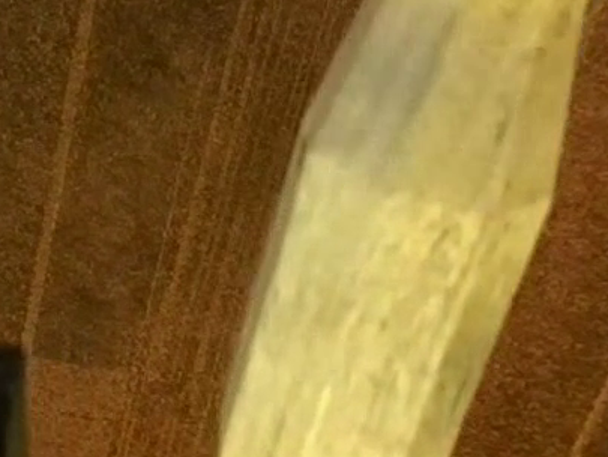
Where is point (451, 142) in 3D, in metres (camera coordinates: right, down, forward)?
(0.018, -0.011, 0.147)

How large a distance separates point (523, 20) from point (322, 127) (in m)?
0.028

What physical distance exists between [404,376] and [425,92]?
1.58 inches

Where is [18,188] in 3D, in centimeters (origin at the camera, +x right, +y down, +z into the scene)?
(-27.7, -3.9, 104.4)

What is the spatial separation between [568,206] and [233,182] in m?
0.320

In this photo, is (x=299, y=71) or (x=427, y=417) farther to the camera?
(x=299, y=71)

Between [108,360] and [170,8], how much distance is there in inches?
14.91

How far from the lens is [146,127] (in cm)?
103.3

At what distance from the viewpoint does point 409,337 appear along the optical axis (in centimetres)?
15.6

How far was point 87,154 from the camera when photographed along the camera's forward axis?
1.038m

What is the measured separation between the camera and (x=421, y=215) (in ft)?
0.489

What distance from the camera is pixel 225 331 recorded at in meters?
1.140

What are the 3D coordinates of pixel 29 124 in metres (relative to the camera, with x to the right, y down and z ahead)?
(-0.259, -0.099, 1.016)

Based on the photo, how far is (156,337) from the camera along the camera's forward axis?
1.135 meters

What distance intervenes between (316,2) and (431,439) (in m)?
0.867

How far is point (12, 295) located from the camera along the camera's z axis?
1095 millimetres

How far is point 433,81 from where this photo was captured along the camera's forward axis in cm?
14.5

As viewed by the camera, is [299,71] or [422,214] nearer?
[422,214]

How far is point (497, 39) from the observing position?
14.5cm
